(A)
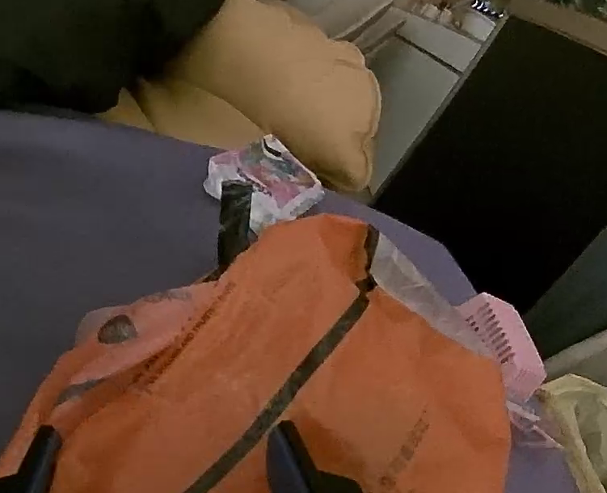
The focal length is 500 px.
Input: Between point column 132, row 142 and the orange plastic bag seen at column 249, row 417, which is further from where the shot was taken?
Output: I'd go with point column 132, row 142.
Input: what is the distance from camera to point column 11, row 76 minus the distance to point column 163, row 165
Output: About -2.2 inches.
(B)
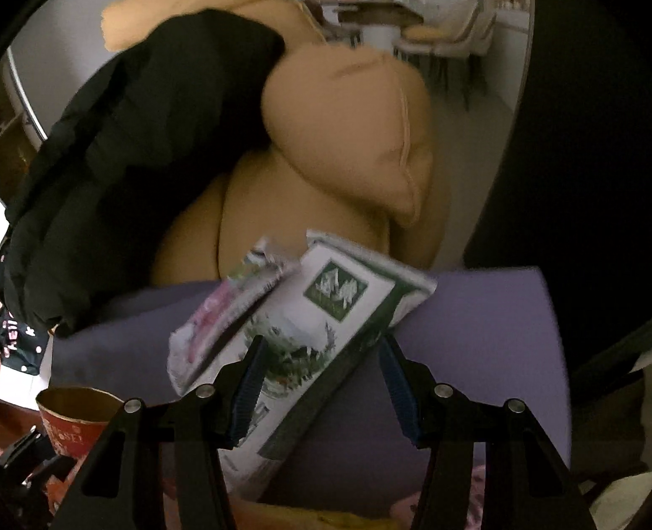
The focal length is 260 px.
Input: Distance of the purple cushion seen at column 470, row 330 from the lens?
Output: The purple cushion seen at column 470, row 330 sits about 5.5 inches away.
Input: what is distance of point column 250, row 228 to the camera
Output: It's 10.5 inches away.
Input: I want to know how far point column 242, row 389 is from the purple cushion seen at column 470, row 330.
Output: About 5.2 inches.
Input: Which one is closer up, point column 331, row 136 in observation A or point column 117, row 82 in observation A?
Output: That's point column 117, row 82 in observation A.
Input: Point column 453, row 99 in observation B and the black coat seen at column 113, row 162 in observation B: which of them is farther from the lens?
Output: Point column 453, row 99 in observation B, I'd say.
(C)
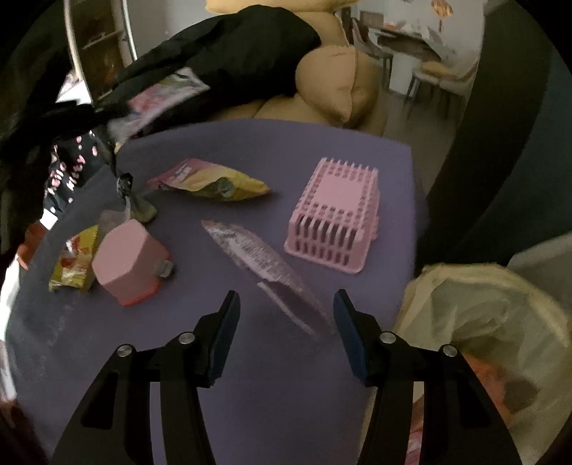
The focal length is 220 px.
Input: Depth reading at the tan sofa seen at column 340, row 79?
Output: 11.1 inches or so.
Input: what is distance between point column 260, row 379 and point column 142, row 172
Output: Looks like 12.1 inches.
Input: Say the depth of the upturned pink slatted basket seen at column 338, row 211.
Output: Estimated at 5.3 inches.
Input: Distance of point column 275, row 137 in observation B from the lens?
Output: Around 11.3 inches.
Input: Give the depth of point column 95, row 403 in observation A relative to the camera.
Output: Around 4.2 inches.
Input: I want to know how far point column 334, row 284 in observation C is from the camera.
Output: Approximately 5.6 inches.
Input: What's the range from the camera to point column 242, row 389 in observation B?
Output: It's about 3.1 inches away.
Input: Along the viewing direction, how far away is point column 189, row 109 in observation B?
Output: That's 9.4 inches.
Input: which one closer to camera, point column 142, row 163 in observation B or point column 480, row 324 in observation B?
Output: Point column 480, row 324 in observation B.
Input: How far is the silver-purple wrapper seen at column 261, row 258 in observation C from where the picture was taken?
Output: Estimated at 5.4 inches.
